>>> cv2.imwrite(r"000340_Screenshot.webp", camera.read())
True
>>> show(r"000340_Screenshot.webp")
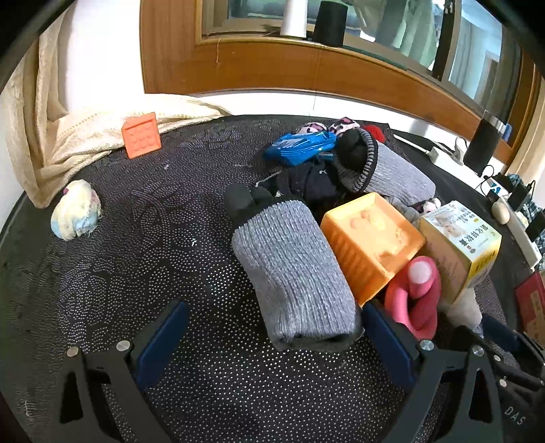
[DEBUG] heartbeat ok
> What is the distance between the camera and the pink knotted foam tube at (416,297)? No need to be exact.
100 mm
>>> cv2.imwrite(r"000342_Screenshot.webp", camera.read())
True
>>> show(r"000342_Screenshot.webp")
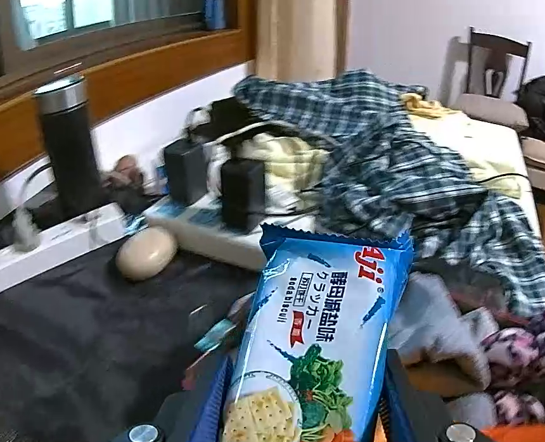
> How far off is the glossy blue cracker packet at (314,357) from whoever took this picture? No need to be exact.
100 mm
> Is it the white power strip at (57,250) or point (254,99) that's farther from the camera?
point (254,99)
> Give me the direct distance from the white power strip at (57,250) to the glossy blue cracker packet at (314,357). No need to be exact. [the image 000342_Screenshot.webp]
399 mm
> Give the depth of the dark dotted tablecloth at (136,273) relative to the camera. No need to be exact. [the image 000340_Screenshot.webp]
138 mm
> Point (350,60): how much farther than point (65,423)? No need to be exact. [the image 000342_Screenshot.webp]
2153 mm
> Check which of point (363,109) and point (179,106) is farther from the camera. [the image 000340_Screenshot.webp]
point (363,109)
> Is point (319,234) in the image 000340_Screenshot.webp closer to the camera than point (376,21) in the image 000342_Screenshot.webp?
yep
